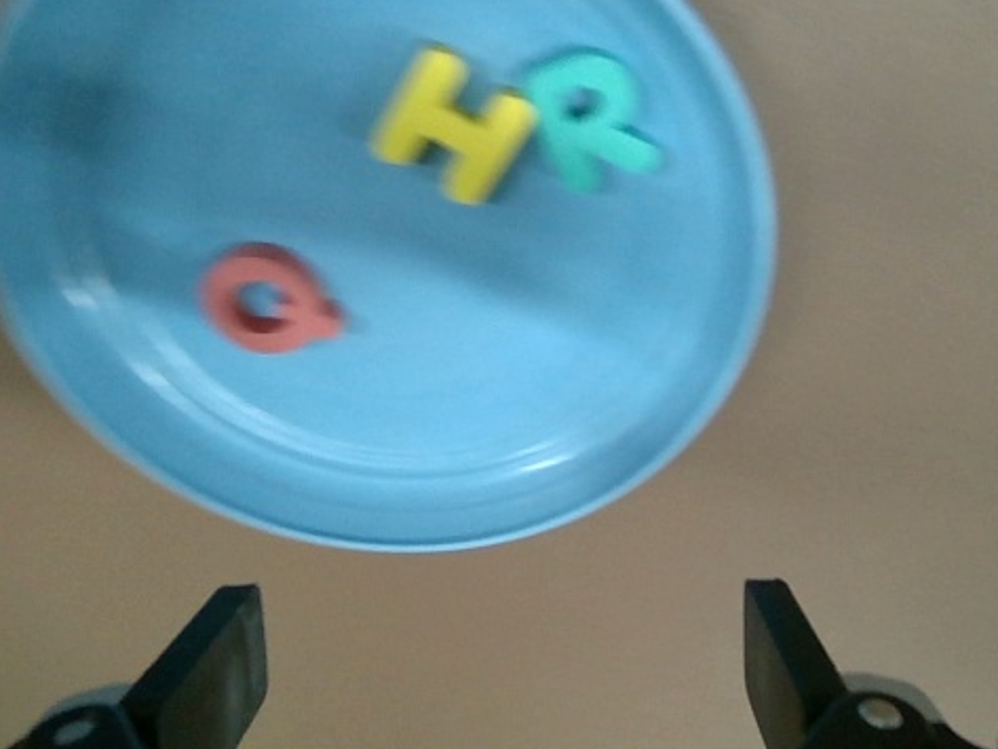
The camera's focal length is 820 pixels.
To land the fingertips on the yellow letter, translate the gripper 2.3 cm to the left, 9.8 cm up and 4.8 cm forward.
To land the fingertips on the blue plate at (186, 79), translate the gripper 8.0 cm to the left, 10.8 cm up and 4.9 cm forward.
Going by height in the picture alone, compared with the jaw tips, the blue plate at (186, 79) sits higher.
